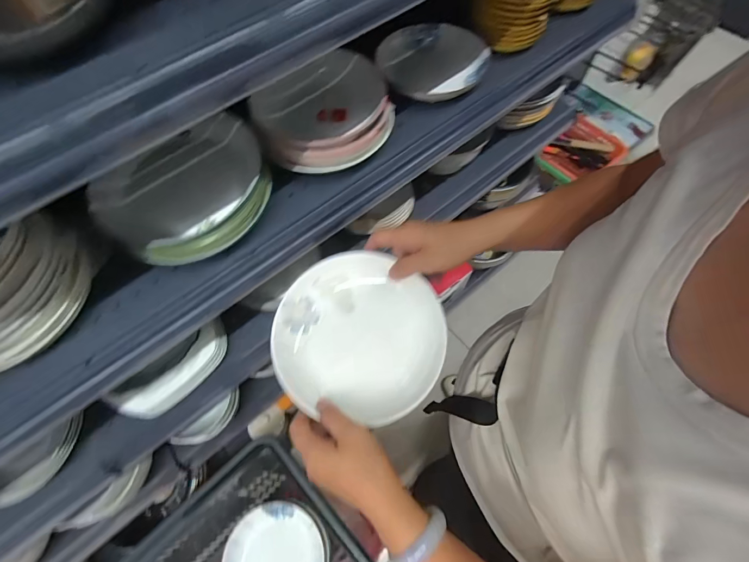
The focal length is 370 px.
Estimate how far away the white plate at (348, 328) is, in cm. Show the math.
Edges: (360, 250), (361, 425)
True span ~ 19.2 cm
Apparent span = sqrt((361 - 360)**2 + (425 - 250)**2) = 175 px
Depth = focal length * true span / apparent span = 370 * 19.2 / 175 = 40.6 cm
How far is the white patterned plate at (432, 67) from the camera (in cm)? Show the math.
Edges: (374, 60), (490, 60)
True span ~ 18.1 cm
Apparent span = 490 - 374 = 116 px
Depth = focal length * true span / apparent span = 370 * 18.1 / 116 = 57.7 cm
